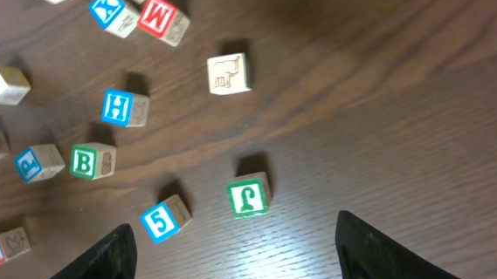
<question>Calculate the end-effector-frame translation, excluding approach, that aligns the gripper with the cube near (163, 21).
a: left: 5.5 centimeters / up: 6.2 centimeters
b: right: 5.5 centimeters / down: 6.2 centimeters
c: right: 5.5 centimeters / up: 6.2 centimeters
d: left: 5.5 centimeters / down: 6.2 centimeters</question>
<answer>a</answer>
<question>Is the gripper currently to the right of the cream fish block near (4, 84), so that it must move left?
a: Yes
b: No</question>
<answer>a</answer>
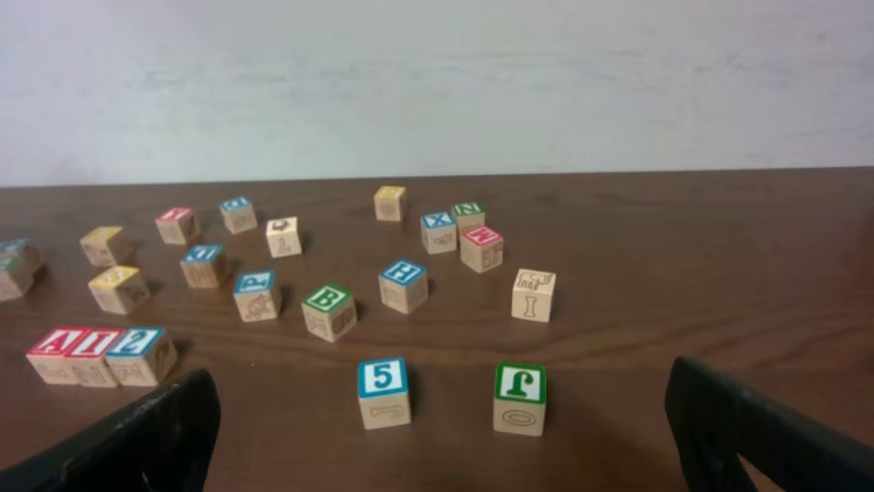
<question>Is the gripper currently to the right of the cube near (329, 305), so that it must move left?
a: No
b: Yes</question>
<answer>b</answer>
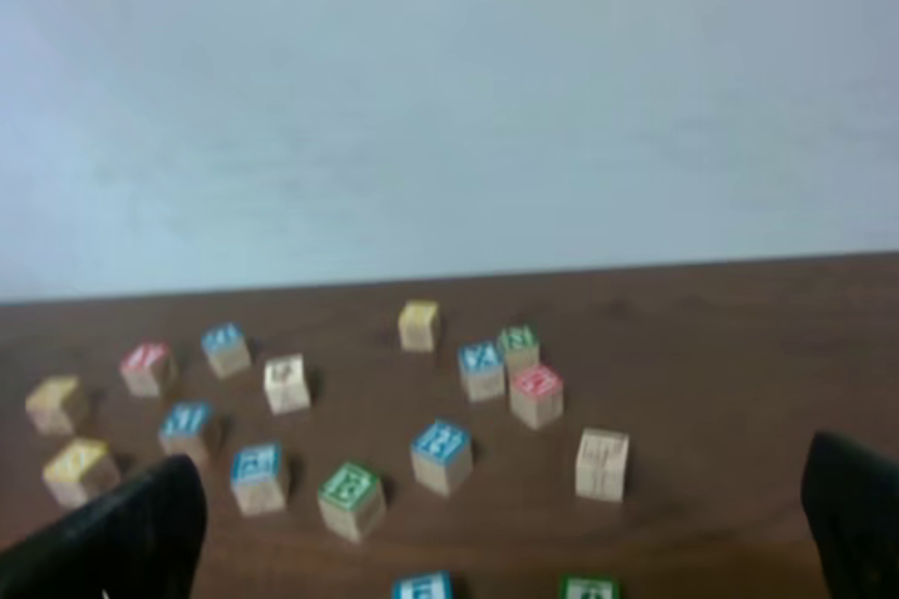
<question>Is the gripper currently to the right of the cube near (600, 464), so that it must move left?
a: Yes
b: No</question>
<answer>b</answer>
